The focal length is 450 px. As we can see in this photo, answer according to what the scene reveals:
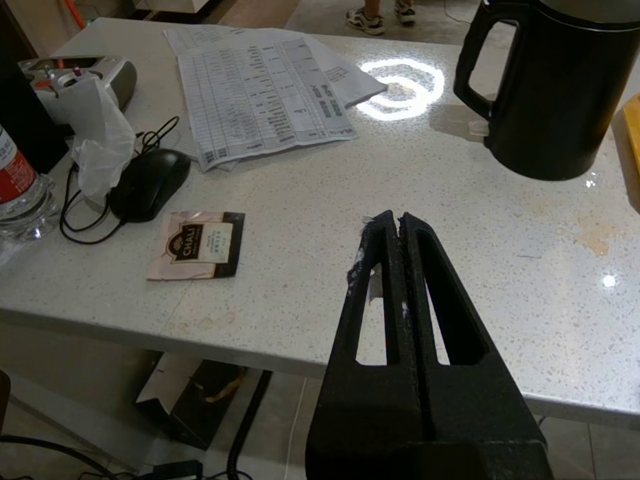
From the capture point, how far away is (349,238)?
47.4 centimetres

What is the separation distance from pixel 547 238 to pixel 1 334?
0.801 metres

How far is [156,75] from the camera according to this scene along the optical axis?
0.704 metres

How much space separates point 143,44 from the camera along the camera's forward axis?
0.778 m

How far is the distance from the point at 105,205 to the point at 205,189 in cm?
10.9

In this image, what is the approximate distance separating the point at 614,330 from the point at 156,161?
0.513m

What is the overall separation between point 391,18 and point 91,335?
2.597 metres

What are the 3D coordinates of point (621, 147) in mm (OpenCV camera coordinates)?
(384, -118, 537)

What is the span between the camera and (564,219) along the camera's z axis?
470mm

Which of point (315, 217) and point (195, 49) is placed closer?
point (315, 217)

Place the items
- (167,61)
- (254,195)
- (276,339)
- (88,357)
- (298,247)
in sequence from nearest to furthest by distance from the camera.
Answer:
1. (276,339)
2. (298,247)
3. (254,195)
4. (167,61)
5. (88,357)

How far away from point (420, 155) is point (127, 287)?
14.47 inches

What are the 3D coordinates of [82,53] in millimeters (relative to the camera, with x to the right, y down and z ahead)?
(-389, -307, 762)

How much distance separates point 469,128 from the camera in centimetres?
58.3

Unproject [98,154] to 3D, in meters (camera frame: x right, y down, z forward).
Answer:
(-0.247, -0.096, 0.517)

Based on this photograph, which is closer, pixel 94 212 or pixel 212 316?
pixel 212 316

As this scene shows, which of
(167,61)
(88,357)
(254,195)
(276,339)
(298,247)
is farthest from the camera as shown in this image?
(88,357)

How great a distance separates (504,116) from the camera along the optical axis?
1.650 feet

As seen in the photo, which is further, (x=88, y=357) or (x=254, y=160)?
(x=88, y=357)

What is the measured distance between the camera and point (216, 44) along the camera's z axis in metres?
0.768

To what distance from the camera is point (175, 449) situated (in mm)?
1212

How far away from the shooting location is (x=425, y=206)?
49.6 cm

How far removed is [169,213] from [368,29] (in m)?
2.334
